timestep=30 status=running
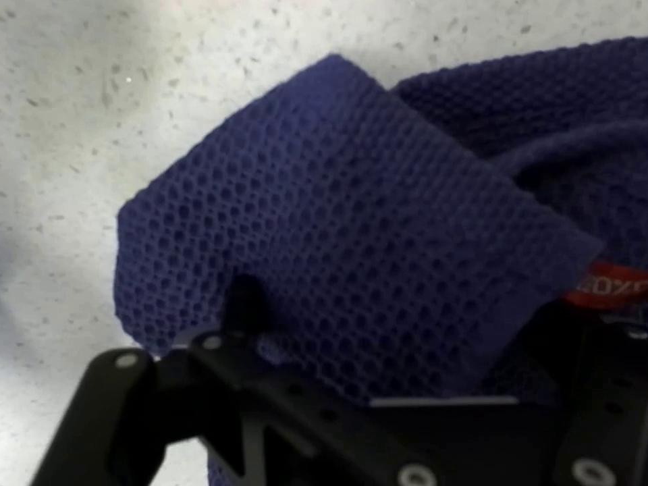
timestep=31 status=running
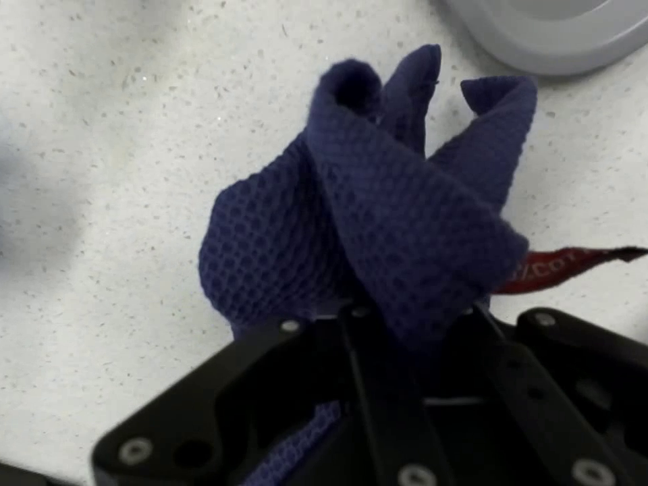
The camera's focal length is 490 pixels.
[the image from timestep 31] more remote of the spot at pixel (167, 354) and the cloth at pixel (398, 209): The spot at pixel (167, 354).
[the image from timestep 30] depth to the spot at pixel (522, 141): 14.1 cm.
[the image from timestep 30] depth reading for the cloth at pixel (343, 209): 12.4 cm.
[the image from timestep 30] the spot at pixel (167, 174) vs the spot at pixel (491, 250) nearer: The spot at pixel (491, 250).
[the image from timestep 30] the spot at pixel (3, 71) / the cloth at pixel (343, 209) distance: 11.0 cm.
